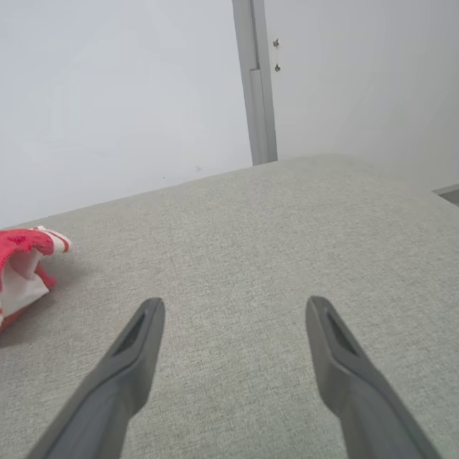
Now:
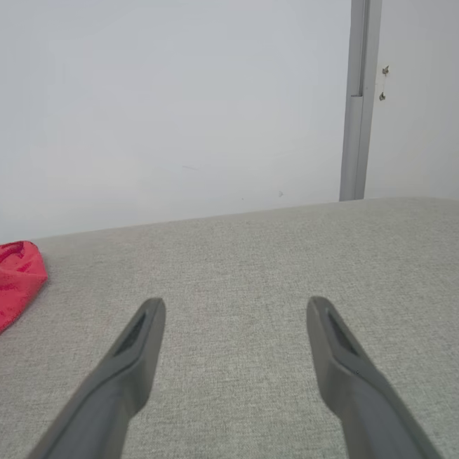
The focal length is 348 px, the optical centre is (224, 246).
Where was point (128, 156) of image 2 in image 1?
[46, 148]
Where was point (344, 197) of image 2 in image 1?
[258, 161]
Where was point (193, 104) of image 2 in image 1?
[100, 91]
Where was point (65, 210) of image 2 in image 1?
out of view
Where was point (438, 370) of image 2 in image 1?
[299, 278]
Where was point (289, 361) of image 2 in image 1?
[186, 291]
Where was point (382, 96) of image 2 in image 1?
[277, 67]
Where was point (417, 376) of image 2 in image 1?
[282, 285]
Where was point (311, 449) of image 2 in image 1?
[199, 346]
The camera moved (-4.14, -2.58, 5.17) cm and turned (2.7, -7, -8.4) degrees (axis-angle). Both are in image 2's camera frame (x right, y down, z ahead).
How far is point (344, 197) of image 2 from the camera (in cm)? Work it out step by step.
Same point in image 1: (258, 161)
Lens distortion: small
With the camera's turn undone = (258, 161) rotated by (-2.7, 7, 8.4) degrees = (312, 186)
Shift in x = 312 − 344 = -32 px
Pixels from centre = 312 − 224 = 88 px
Depth = (focal length × move right − pixels from centre × move ahead) ÷ shift = (348 × (-4.14) − 88 × 5.17) ÷ (-32) = (-1440.72 − 454.96) ÷ (-32) = -1895.68 ÷ (-32) = 59.2 cm
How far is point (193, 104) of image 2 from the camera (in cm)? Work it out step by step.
Same point in image 1: (100, 91)
Lens distortion: small
With the camera's turn undone = (100, 91) rotated by (-2.7, 7, 8.4) degrees = (169, 102)
Shift in x = 169 − 193 = -24 px
Pixels from centre = 169 − 224 = -55 px
Depth = (focal length × move right − pixels from centre × move ahead) ÷ shift = (348 × (-4.14) − (-55) × 5.17) ÷ (-24) = (-1440.72 − (-284.35)) ÷ (-24) = -1156.37 ÷ (-24) = 48.2 cm
